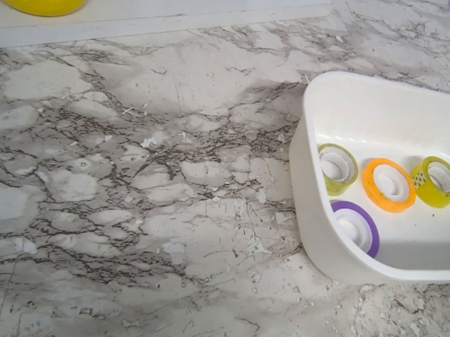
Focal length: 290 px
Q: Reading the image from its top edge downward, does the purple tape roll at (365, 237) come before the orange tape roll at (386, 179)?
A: no
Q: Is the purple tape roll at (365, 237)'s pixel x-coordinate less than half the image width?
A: no
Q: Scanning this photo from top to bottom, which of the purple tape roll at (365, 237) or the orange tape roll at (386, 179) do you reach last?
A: the purple tape roll
